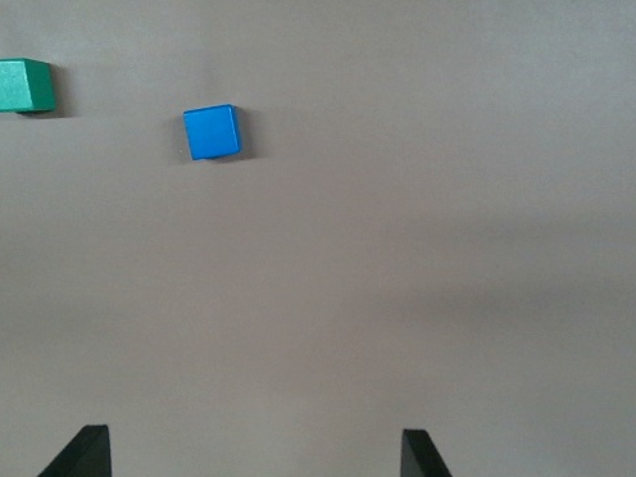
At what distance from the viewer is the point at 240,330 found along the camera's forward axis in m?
0.61

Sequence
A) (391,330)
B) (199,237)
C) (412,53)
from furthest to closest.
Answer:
(391,330) → (199,237) → (412,53)

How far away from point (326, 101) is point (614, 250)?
389 millimetres

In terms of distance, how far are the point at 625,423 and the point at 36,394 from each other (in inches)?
30.87

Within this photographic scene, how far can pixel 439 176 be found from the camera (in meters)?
0.58

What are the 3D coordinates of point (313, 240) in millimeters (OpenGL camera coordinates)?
(-6, -3, -591)

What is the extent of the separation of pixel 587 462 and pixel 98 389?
670 mm

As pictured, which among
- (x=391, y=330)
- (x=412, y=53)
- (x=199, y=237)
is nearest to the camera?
(x=412, y=53)

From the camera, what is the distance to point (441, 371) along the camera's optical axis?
640mm

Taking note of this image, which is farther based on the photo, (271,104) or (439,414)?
(439,414)

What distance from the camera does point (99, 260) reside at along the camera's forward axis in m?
0.58

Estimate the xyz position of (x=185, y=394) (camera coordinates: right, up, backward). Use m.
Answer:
(-0.173, -0.204, -0.631)

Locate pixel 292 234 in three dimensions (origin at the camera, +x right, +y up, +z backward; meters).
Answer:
(-0.030, 0.005, -0.587)

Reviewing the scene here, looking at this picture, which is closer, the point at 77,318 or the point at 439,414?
the point at 77,318

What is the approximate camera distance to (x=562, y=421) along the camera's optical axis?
665 millimetres

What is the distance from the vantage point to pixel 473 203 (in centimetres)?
58.8

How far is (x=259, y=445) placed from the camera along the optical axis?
25.78 inches

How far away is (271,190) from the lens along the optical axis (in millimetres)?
574

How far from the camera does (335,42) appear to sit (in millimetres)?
540

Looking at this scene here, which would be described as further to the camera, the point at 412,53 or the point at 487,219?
the point at 487,219

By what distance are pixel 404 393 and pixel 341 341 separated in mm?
112

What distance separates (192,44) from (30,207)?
26.7 cm
